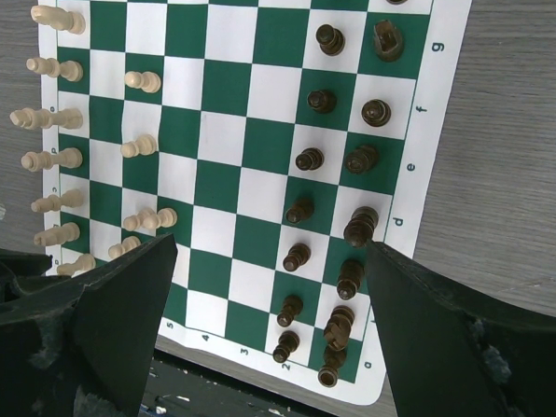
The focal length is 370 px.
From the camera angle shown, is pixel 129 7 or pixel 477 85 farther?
pixel 129 7

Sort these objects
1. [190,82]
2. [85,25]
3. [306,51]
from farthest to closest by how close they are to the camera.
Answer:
[85,25], [190,82], [306,51]

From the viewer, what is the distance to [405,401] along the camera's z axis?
0.106 metres

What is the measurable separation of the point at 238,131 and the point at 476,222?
0.563 feet

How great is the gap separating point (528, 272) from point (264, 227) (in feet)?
0.574

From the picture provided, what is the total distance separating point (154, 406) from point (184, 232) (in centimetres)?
18.9

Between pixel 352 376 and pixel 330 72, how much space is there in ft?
0.728

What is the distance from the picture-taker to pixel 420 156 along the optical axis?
23.1 centimetres

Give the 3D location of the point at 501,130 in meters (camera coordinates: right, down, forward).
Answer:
(0.132, -0.046, 0.214)

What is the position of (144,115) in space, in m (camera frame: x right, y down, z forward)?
(-0.108, -0.075, 0.292)

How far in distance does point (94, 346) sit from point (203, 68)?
0.743 feet

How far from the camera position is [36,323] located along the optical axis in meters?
0.065

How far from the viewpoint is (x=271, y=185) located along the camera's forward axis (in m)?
0.268

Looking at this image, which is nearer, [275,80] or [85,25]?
[275,80]

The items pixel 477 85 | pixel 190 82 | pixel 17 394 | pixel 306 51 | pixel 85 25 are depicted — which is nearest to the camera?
pixel 17 394

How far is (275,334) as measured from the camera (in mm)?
293

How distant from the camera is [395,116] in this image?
0.758 ft

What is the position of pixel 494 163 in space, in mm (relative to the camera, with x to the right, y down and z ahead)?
(130, -27, 219)

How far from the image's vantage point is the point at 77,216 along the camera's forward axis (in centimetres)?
34.0

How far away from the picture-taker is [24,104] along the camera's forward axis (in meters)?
0.336

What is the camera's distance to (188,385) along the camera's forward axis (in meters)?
0.337

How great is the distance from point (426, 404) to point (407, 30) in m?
0.206

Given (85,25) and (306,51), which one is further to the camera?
(85,25)
